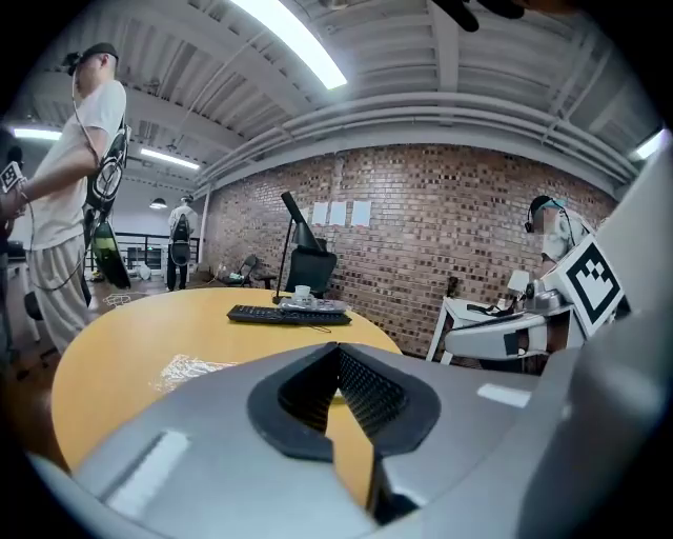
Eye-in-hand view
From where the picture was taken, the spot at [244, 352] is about 1 ft away.
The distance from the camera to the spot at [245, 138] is 7 ft.
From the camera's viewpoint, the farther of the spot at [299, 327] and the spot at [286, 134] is the spot at [286, 134].
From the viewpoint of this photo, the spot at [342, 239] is 6 ft away.
